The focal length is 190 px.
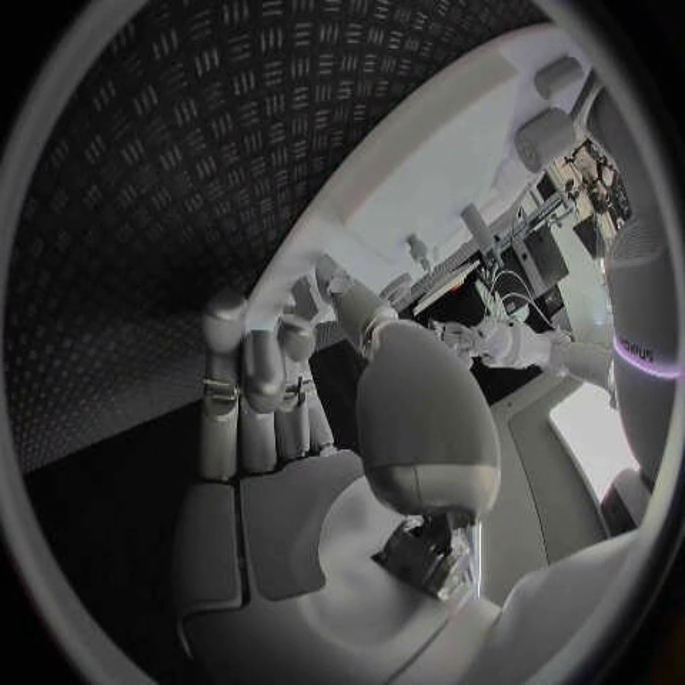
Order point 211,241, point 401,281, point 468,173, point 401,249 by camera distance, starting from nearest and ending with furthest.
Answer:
point 211,241 < point 468,173 < point 401,249 < point 401,281

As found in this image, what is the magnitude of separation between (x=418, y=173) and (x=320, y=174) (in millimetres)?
46

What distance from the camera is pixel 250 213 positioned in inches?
2.74

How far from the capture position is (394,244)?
12.7cm

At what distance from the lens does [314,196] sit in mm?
82

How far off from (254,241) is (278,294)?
4.5cm

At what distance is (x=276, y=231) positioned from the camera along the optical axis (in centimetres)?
8.7

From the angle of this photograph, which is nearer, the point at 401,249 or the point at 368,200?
the point at 368,200

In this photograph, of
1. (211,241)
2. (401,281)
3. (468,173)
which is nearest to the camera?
(211,241)

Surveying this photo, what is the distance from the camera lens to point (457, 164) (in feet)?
0.251

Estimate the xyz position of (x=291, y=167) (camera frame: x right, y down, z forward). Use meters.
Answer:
(-0.018, -0.055, 0.063)

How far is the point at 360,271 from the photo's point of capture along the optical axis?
0.562ft

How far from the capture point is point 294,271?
115 millimetres

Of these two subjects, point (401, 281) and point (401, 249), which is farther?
point (401, 281)

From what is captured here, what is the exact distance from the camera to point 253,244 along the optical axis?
8.5 centimetres

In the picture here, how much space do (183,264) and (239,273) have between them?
0.104ft

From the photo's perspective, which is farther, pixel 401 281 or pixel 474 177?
pixel 401 281

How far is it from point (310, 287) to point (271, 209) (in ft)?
0.173

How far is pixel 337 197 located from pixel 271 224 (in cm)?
3.2

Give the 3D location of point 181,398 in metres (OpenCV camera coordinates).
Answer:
(-0.172, 0.051, 0.167)

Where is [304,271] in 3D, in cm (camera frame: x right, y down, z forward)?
(-2.1, -3.6, 12.1)

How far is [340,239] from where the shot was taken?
0.113 metres

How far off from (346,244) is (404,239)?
0.045 metres
